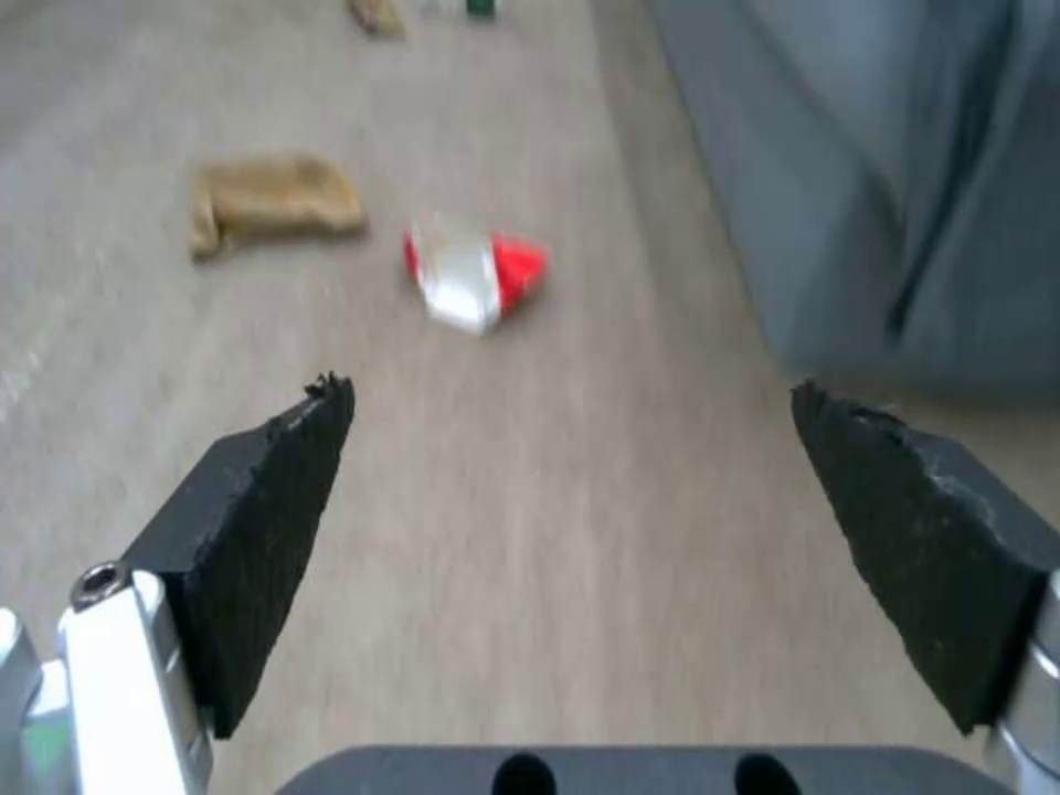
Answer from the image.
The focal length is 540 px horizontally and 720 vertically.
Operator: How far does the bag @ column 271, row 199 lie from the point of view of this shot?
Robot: 0.575 meters.
